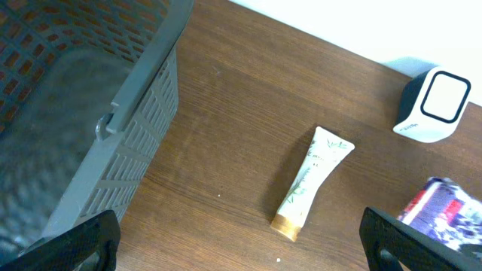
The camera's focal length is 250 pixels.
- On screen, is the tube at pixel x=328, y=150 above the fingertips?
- yes
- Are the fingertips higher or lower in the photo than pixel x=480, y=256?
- higher
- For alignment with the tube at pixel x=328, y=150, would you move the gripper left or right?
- right
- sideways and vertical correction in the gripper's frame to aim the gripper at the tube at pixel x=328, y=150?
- 6.3 in to the right and 5.9 in down
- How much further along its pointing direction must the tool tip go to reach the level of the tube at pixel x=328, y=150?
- 12.8 in
